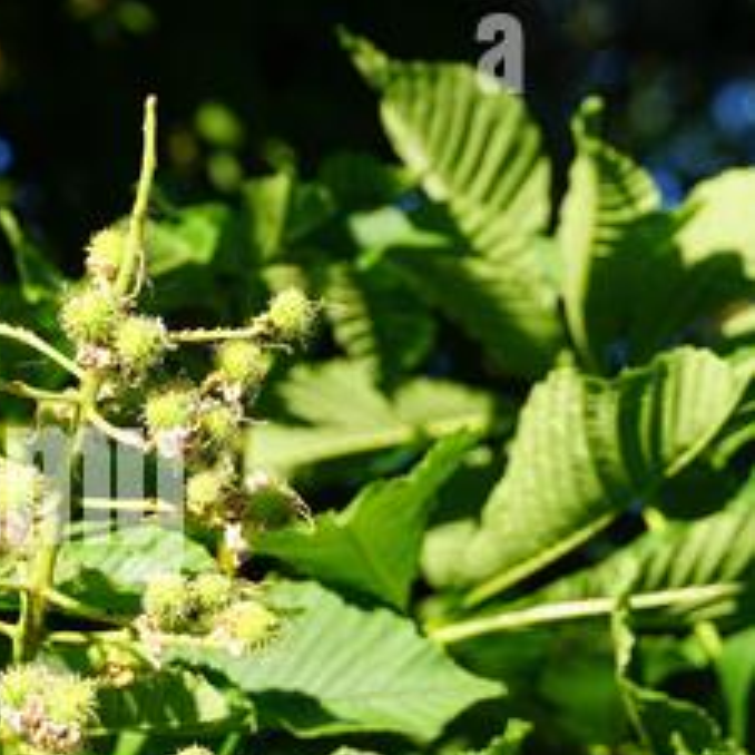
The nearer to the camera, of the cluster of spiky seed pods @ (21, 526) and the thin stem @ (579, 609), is the cluster of spiky seed pods.
